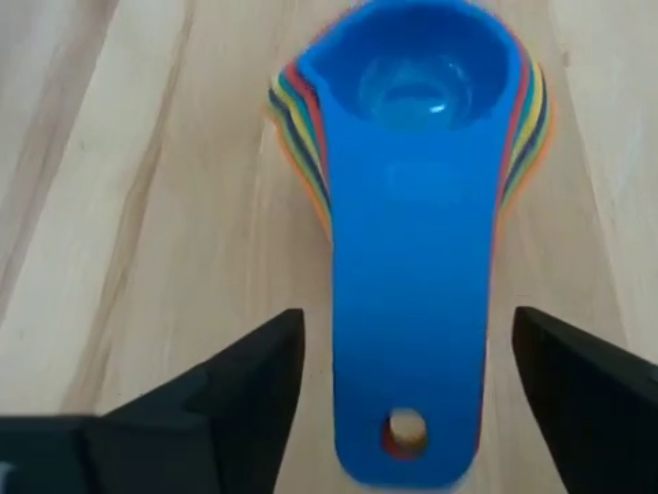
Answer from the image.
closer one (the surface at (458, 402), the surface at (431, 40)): the surface at (458, 402)
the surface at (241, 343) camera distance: 0.085 meters
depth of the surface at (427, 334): 0.092 meters
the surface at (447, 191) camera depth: 0.101 meters
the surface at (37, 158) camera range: 0.215 meters
